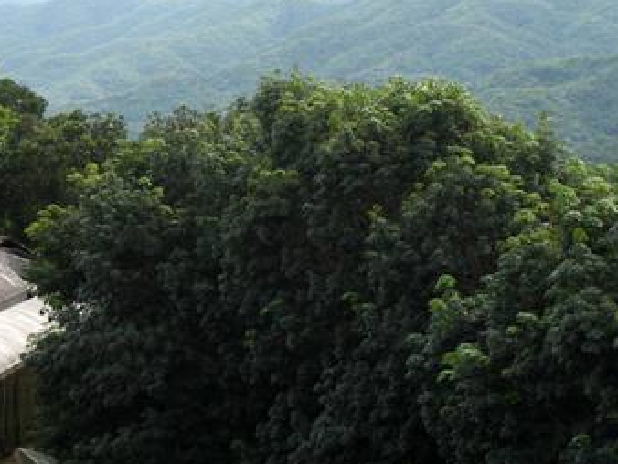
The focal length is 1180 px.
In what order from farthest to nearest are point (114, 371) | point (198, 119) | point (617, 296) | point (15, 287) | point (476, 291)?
point (15, 287) > point (198, 119) > point (114, 371) > point (476, 291) > point (617, 296)

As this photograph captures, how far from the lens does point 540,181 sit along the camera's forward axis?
1651cm

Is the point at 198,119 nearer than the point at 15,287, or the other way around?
the point at 198,119

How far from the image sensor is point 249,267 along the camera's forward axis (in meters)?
16.8

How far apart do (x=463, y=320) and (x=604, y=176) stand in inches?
143

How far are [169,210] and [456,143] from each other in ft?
16.9

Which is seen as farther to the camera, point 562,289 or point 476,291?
point 476,291

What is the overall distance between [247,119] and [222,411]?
508 centimetres

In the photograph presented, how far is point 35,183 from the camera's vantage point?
1231 inches

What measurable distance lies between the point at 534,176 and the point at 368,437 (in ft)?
14.3

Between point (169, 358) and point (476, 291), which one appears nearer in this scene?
point (476, 291)

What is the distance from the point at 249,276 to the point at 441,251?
3.48m

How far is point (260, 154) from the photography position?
1817 centimetres

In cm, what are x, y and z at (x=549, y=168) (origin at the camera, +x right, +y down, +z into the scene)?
(343, -90, 1671)

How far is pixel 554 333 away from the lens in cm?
1185

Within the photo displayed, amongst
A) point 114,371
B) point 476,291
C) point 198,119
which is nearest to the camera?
point 476,291

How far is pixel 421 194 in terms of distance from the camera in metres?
15.2

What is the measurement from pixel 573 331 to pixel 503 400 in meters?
1.20

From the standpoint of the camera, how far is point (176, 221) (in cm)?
1892

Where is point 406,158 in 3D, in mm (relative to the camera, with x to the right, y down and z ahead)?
(1339, -1013, 16051)

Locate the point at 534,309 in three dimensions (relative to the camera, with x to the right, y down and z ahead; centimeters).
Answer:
(251, 86, 1307)

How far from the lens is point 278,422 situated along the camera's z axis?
16810 millimetres

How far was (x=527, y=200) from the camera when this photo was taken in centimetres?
1528
